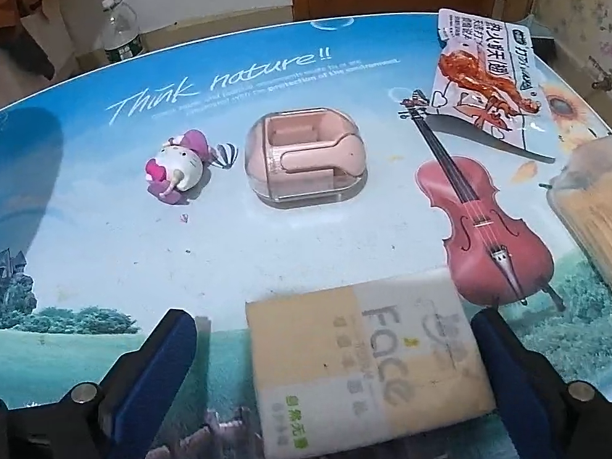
Grasp planning: width of the pink earbud case (mm)? No need to be exact. Format: JSON
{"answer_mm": 47}
The snack packet vs the small pink-and-white toy, which is nearer the lens? Format: JSON
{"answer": "small pink-and-white toy"}
Which of the pink earbud case and the tissue pack is at the greater distance from the camera? Format: JSON
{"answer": "pink earbud case"}
What is the depth value of the table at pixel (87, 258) (mm)? No need to be exact. Format: JSON
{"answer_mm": 140}
